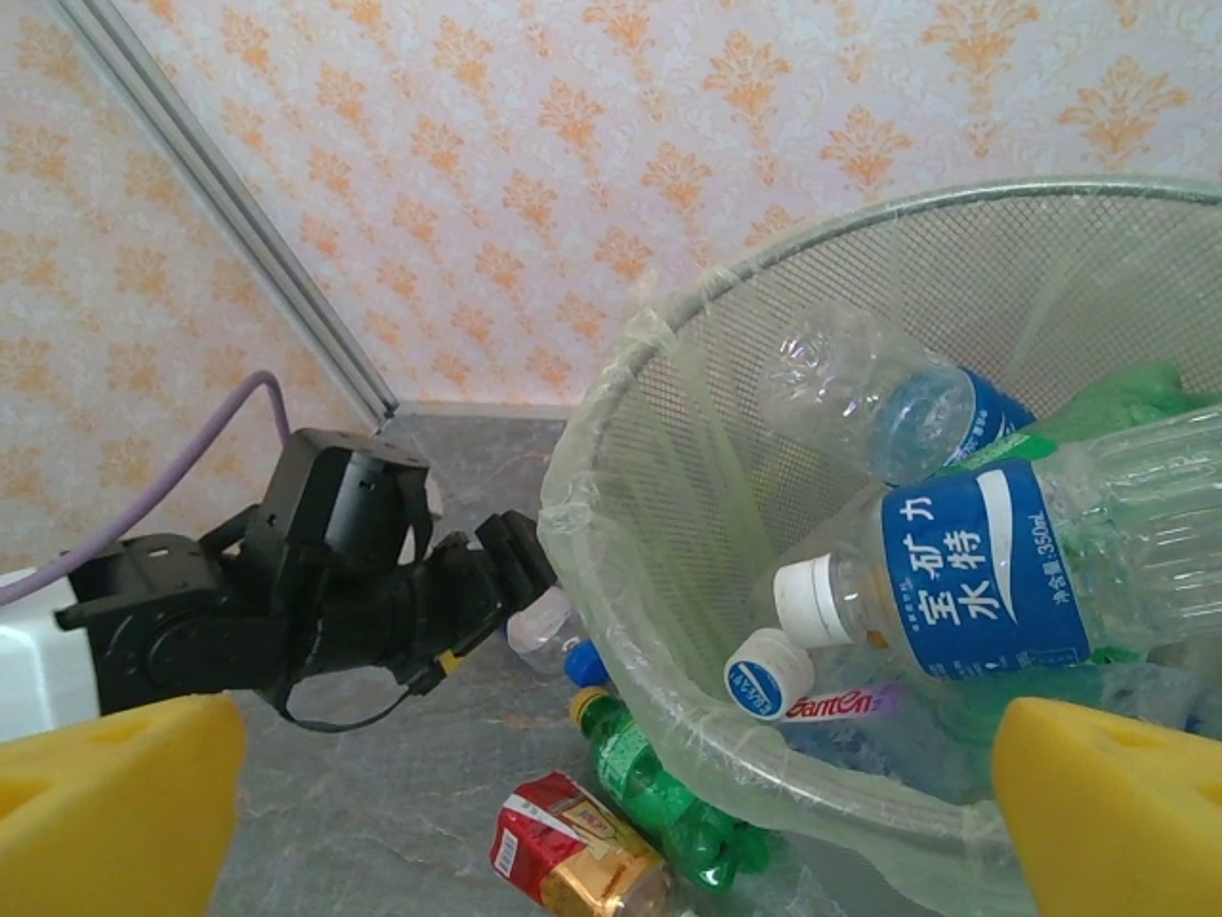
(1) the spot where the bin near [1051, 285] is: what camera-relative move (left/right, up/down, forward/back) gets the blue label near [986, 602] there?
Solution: Right 0.078m; up 0.113m; forward 0.102m
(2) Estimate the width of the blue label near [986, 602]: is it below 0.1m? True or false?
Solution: True
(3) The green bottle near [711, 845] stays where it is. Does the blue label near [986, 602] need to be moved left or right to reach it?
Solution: Left
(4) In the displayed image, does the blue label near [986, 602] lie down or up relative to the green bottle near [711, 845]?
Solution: Up
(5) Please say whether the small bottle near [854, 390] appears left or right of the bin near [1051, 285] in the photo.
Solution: Left
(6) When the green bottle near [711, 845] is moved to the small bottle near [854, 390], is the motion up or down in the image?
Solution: Up
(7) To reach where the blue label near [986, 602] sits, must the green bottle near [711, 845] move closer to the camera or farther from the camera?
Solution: Closer
